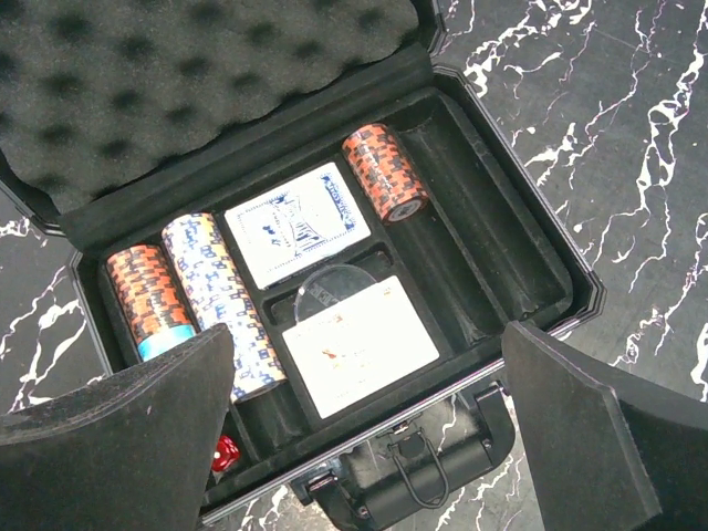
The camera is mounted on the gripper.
The surface at 204,194 appears at a camera distance of 35.6cm.
In this photo, of the surface at 290,381 and the surface at 31,256, the one closer to the camera is the surface at 290,381.
As the crow flies, the surface at 497,93 to the black case at 503,245 is 13.9cm.
Measured from the camera, the black case at 503,245 is 35.7cm away.
The scene depth at the surface at 202,287 is 33.7cm.
The distance from the camera to the surface at 497,93 exceeds that to the surface at 548,227 by 7.6cm.
Going straight from the surface at 204,194 to the surface at 548,227 covers 24.7cm.
In the real scene, the surface at 248,63 and the surface at 202,287 are separated by 15.8cm, point to point.
